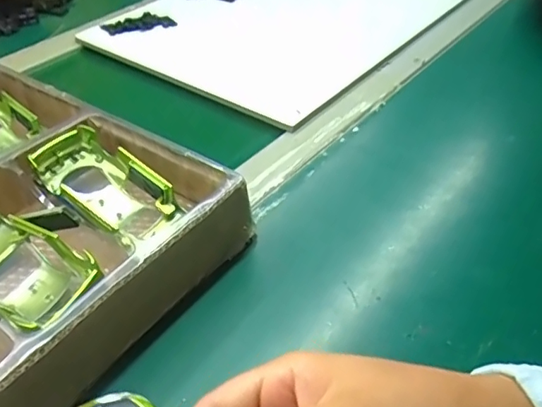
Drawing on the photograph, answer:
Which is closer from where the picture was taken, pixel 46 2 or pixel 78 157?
pixel 78 157

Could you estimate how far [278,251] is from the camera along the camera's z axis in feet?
1.232

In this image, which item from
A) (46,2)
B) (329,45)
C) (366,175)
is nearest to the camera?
(366,175)

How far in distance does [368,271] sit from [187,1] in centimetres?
49.0

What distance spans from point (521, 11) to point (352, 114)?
0.771 feet

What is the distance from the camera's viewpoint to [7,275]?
356 millimetres

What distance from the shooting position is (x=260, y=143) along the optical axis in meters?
0.502

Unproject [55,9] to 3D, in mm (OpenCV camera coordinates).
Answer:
(-279, -251, 697)

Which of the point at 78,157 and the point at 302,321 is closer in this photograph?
the point at 302,321

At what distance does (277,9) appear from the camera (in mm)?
680

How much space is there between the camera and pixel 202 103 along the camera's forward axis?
20.75 inches

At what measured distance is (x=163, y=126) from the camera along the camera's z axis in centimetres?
56.8

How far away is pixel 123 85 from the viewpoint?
0.594 meters

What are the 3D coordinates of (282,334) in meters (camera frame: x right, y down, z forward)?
(0.007, 0.080, 0.327)

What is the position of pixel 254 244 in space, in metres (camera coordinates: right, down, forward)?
(-0.012, 0.029, 0.379)

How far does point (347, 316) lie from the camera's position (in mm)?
332

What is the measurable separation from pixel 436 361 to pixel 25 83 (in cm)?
39.5

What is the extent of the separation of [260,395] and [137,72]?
453 millimetres

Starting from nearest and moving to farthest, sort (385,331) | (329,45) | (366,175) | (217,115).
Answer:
(385,331) < (366,175) < (217,115) < (329,45)

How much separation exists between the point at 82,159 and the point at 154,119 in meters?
0.178

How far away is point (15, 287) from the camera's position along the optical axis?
0.348 meters

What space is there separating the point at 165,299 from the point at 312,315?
93mm

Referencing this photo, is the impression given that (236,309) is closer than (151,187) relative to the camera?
Yes
